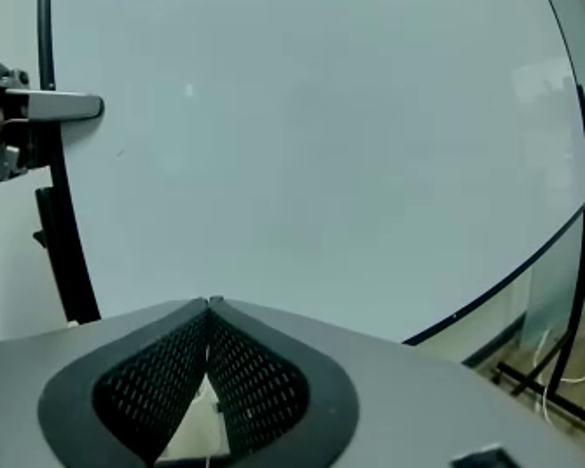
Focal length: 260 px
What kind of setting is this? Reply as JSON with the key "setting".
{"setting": "indoor room"}
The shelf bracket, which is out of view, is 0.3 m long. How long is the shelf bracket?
The shelf bracket is 0.3 m long.
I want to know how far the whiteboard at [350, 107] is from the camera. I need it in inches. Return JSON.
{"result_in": 11.6}
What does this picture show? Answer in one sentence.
It is a wide-angle view from a gripper, with its dark perforated fingers at the bottom and a large, pale, blank board with a dark frame filling most of the view.
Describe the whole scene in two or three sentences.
A large, pale, mostly blank board with a dark frame takes up most of the view, and the dark, perforated gripper fingers are in the foreground. Part of a metallic mechanism pokes in at the left. At the lower right there are dark bars and pale cables near a brownish floor.
